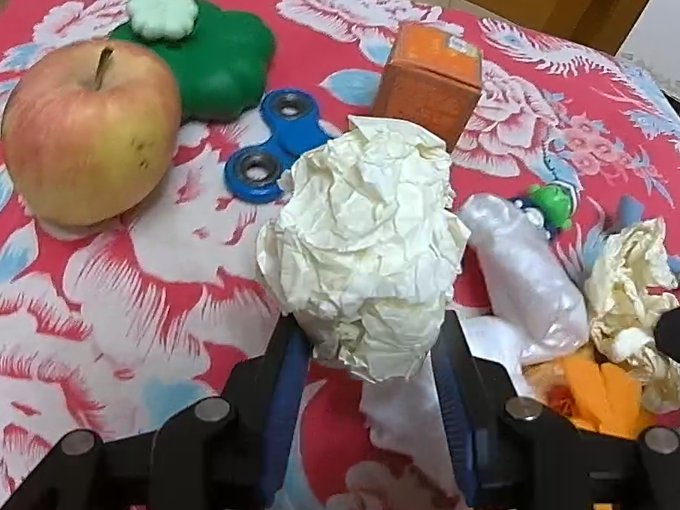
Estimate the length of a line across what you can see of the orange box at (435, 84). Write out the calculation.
True size ~ 4.4 cm
Opposite edges: (387, 62), (476, 103)
Size in the image = sqrt((476 - 387)**2 + (103 - 62)**2) = 98 px
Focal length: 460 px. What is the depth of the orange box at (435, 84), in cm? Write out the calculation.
Distance from the camera = focal length * true size / size in the image = 460 * 4.4 / 98 = 20.7 cm
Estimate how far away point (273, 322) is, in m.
0.163
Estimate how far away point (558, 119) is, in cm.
29.0
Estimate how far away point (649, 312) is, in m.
0.159
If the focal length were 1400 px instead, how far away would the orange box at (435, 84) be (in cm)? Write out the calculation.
Distance from the camera = focal length * true size / size in the image = 1400 * 4.4 / 98 = 62.9 cm
